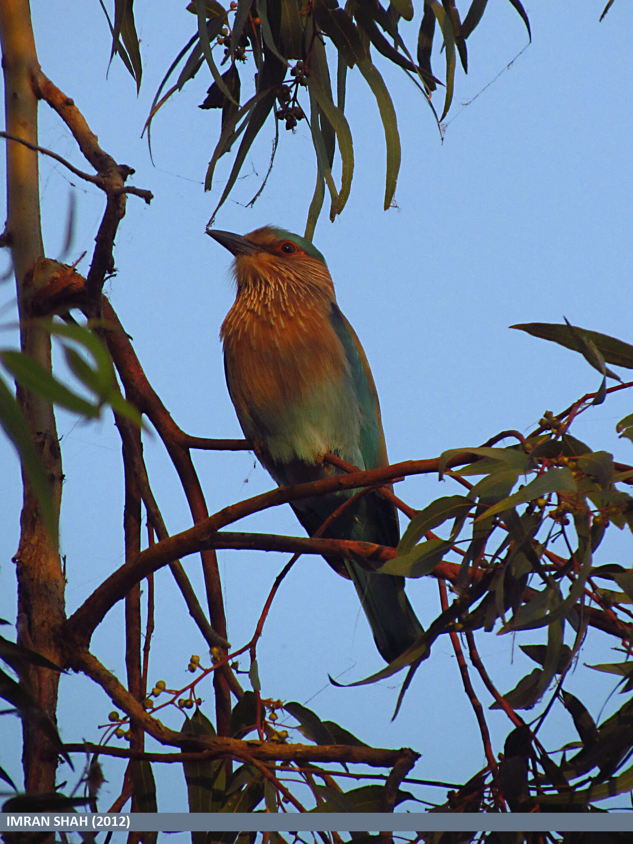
Prompt: I'd like to know the width of the indian roller. Tell me briefly.
Response: Looks like 4 inches.

Prompt: Depth to the drooping leaf located at (253, 123), please. Answer in a sentence.
Response: It's about 29 inches away.

